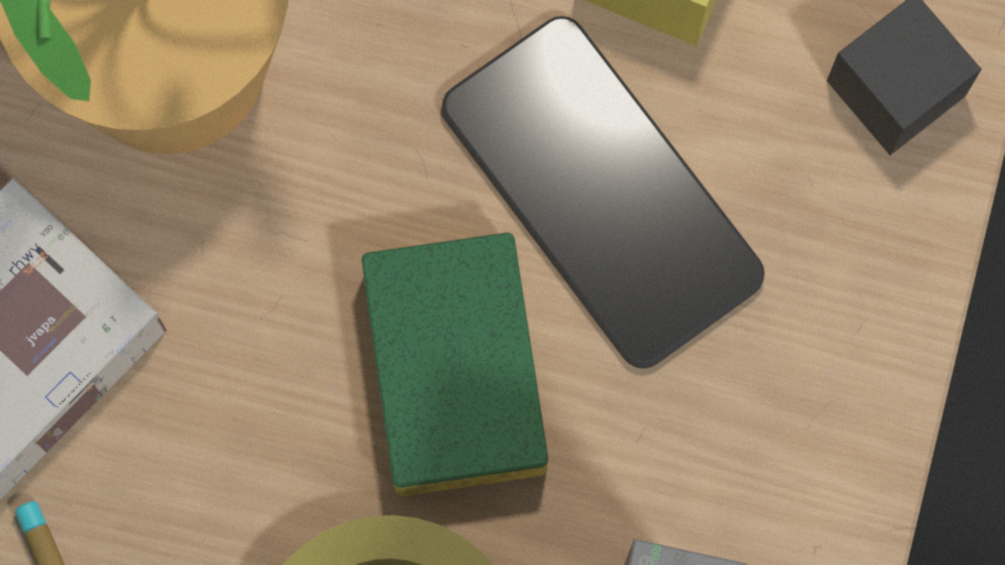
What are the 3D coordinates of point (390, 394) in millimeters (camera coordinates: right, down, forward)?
(-46, 46, 1178)

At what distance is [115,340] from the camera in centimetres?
117.6

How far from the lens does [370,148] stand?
123.3 cm

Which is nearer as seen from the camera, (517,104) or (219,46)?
(219,46)

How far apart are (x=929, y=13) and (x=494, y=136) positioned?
0.19 m

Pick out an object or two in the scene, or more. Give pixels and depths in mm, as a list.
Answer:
- cube [902, 74]: 1196 mm

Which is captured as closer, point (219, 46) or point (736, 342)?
point (219, 46)

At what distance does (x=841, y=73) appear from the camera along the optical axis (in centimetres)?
121.3

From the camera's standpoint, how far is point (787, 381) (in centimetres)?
121.2

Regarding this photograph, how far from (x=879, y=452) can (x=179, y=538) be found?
0.29 metres

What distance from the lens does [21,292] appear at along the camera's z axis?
1.18 meters

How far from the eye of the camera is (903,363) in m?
1.21

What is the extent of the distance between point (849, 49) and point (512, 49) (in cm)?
14.3

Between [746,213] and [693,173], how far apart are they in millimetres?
28

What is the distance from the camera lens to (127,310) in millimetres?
1179

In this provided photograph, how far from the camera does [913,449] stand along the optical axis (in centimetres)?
120.6

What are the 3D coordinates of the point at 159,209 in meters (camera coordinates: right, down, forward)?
(-0.145, -0.031, 1.227)
